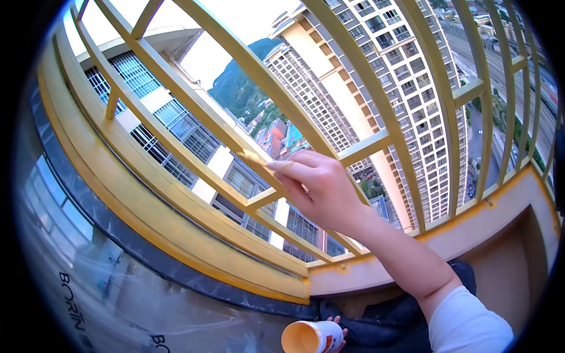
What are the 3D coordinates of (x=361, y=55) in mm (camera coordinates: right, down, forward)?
(88, -148, 187)

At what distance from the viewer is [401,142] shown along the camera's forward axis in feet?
0.86

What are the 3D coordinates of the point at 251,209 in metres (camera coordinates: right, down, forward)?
(-0.100, 0.093, 0.424)

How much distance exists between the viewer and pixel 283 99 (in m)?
0.24

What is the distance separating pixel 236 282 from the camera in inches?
15.86

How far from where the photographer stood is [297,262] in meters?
0.65

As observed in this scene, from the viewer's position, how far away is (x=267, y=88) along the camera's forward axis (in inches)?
9.19

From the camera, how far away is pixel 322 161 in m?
0.22

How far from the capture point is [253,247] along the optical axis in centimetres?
52.3

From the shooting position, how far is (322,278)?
58.9cm

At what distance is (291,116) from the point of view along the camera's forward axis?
0.26m
